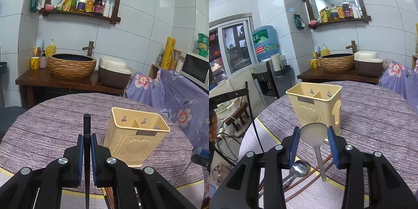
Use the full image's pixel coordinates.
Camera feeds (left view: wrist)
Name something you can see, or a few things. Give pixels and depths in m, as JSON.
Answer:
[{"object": "woven basin", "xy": [72, 66], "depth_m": 0.747}, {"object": "black chopstick", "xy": [87, 164], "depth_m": 0.117}, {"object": "rice cooker", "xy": [113, 72], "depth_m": 0.771}]

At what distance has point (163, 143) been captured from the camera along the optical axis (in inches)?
17.32

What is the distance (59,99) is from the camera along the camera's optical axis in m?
0.556

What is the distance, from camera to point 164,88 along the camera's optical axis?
1.079m

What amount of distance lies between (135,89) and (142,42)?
665 mm

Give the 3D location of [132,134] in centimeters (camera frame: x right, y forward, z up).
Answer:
(6.0, 24.4, -6.2)

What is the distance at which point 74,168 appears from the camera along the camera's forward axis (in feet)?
0.225

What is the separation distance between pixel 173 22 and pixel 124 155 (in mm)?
1607

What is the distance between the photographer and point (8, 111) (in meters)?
0.714

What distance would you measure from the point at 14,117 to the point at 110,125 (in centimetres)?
78.1

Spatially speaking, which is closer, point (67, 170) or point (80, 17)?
point (67, 170)

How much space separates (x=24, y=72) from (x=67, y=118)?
689 millimetres

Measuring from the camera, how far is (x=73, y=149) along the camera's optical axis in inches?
3.48

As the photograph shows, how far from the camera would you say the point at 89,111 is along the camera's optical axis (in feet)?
1.723

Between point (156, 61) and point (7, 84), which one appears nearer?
point (7, 84)

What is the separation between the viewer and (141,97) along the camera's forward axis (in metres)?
0.874

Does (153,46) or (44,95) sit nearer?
(44,95)

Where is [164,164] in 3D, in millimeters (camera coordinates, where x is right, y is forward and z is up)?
(217, 347, -202)
